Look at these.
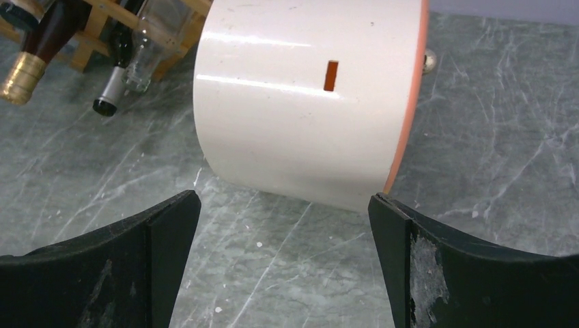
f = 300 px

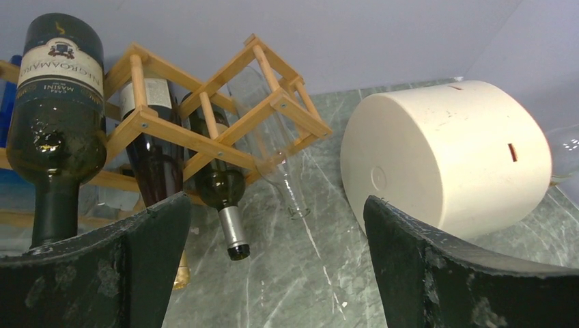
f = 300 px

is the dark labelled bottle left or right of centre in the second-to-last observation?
left

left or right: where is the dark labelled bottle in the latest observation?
left

